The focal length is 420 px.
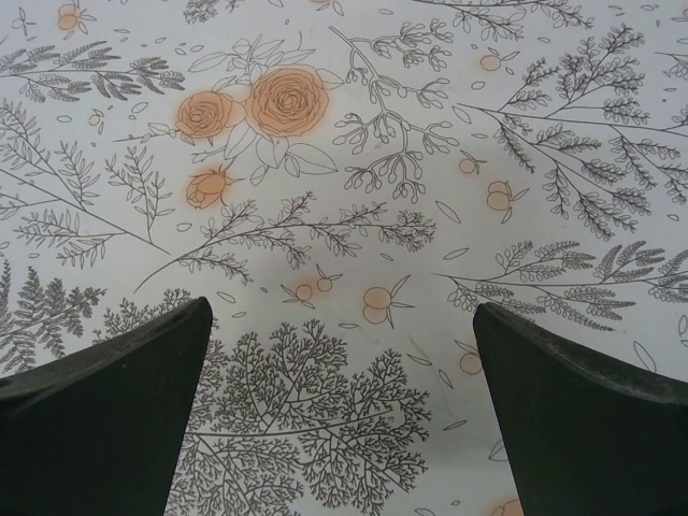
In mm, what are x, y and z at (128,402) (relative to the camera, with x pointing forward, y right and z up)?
(95, -49, -33)

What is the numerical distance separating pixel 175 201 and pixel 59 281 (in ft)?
0.203

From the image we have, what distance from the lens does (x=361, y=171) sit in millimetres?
188

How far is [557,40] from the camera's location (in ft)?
0.650

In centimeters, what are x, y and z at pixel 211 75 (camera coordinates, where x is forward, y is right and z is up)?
(21.0, -6.7, 9.0)

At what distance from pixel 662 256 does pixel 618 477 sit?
130 millimetres

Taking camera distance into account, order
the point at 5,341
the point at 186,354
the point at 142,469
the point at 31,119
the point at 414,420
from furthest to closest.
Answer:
1. the point at 31,119
2. the point at 5,341
3. the point at 414,420
4. the point at 186,354
5. the point at 142,469

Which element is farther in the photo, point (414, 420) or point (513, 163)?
point (513, 163)

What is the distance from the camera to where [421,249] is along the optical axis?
0.578ft

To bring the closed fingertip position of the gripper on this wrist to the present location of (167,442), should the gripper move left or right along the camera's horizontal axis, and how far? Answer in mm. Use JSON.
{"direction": "left", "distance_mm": 47}

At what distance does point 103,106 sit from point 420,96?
0.516 ft

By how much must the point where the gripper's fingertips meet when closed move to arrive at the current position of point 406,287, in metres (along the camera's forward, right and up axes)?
(0.023, 0.027, 0.006)

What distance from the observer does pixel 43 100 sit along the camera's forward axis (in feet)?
0.705

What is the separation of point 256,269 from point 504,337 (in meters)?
0.104

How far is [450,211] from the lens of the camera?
0.180 m

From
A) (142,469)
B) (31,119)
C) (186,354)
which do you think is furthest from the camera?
(31,119)

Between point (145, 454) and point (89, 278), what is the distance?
0.112 metres

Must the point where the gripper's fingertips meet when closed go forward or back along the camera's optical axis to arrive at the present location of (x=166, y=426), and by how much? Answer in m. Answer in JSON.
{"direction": "back", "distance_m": 0.035}

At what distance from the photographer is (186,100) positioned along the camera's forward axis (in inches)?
8.15

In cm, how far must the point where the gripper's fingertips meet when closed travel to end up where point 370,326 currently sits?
2.5

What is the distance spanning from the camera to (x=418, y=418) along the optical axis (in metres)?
0.159

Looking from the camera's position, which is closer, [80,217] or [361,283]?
[361,283]

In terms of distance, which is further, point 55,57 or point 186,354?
point 55,57

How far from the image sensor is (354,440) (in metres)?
0.159

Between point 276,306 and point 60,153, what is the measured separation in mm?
136

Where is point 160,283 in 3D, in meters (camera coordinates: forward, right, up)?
(0.182, -0.080, -0.012)

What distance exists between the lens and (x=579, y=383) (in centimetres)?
8.2
